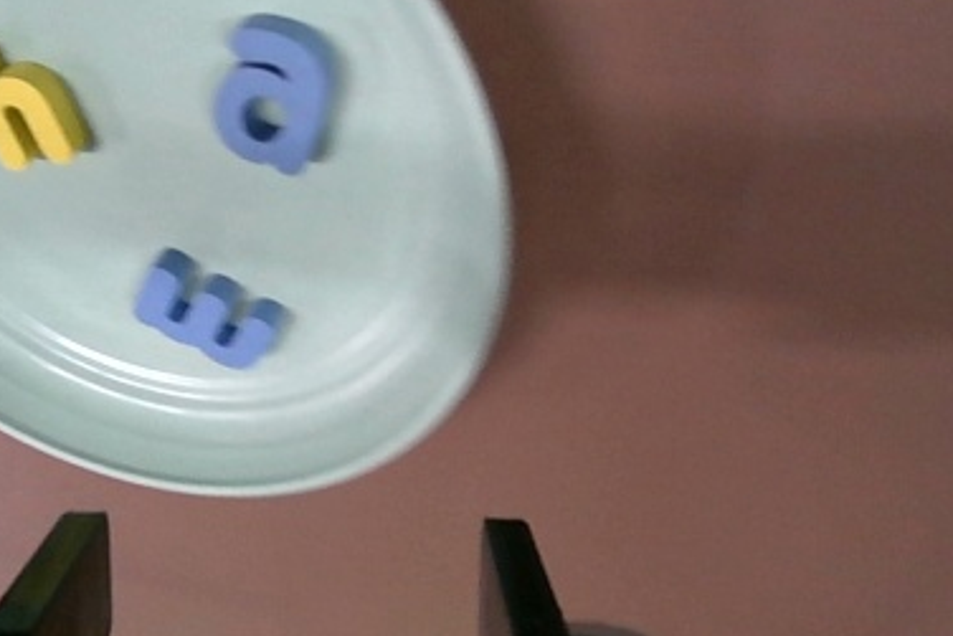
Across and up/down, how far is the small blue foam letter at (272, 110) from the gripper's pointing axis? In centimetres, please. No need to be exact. 1 left and 8 up
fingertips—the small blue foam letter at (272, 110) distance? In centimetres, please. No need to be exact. 10
